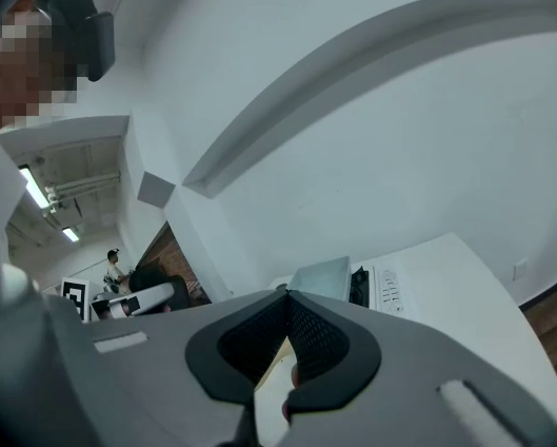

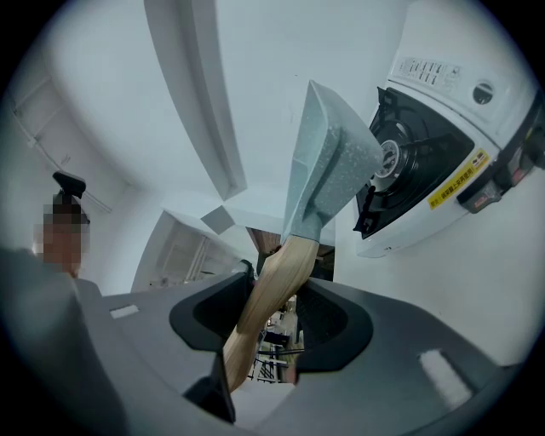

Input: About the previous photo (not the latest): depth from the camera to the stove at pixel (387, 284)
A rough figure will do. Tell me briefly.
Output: Approximately 29 centimetres.
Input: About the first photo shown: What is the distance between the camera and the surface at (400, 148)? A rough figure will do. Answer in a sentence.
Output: It's roughly 42 centimetres from the lens.
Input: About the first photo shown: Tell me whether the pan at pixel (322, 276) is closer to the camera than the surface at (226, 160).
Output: yep
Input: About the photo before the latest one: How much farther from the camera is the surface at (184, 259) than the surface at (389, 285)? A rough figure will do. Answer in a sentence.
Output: It's 148 centimetres deeper.
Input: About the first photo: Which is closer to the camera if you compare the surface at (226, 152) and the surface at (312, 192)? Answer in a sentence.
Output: The closer one is the surface at (312, 192).
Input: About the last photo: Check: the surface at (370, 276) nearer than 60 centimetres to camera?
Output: yep
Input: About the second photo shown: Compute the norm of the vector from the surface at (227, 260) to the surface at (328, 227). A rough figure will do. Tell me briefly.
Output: Roughly 472 centimetres.
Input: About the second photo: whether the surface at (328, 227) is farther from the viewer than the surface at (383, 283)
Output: yep
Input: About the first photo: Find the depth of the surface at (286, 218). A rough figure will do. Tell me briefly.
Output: Maybe 77 centimetres.
